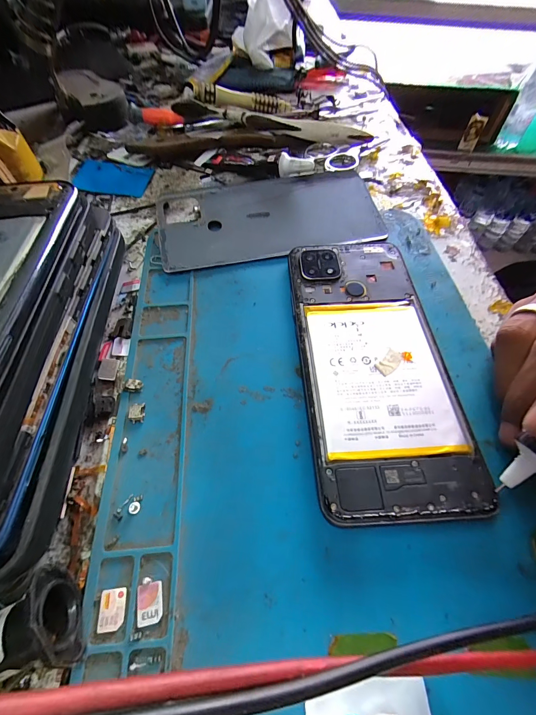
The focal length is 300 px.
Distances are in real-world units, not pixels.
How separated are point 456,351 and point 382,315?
0.147 feet

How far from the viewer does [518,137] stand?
0.983 metres

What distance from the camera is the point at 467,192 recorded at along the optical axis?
1316 millimetres

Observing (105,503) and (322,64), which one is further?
(322,64)

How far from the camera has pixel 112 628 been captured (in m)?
0.106

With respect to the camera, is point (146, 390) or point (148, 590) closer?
point (148, 590)

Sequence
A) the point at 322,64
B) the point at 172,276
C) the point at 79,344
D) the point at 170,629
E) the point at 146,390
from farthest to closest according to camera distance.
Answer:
the point at 322,64
the point at 172,276
the point at 146,390
the point at 79,344
the point at 170,629

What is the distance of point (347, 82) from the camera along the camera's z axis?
0.344 m

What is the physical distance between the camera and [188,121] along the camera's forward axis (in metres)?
0.270

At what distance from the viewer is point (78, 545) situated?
0.121m

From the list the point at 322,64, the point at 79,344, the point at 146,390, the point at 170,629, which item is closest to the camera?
the point at 170,629

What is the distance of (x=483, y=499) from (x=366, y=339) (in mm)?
85

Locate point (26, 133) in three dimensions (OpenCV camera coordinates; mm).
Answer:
(-247, -229, 303)

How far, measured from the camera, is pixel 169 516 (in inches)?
4.91

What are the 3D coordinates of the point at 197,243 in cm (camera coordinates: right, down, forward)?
(-4.8, -7.8, 20.2)

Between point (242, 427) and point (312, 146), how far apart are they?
0.834ft

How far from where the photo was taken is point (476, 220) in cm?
129.1

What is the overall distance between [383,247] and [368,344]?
0.077m

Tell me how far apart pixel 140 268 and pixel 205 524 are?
0.529 feet

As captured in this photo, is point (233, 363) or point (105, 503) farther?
point (233, 363)

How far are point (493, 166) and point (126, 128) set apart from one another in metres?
1.157

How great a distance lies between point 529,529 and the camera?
0.402ft

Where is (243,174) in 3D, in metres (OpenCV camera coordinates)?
(-0.020, -0.149, 0.242)
